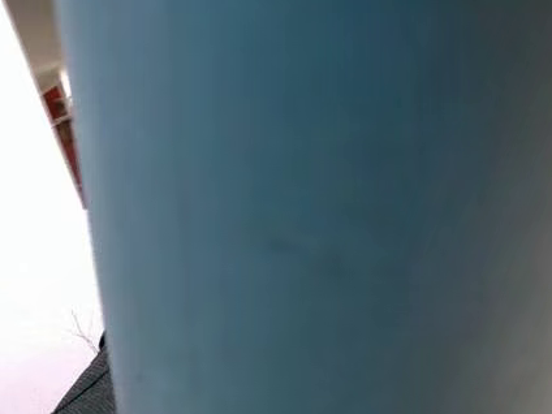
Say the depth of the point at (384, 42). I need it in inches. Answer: Approximately 1.6 inches.
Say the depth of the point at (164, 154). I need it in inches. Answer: Approximately 1.8 inches.
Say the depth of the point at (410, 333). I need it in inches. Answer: Approximately 1.9 inches.
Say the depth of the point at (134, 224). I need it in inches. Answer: Approximately 2.0 inches.
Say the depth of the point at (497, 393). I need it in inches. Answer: Approximately 2.2 inches.
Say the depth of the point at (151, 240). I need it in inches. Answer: Approximately 1.9 inches.
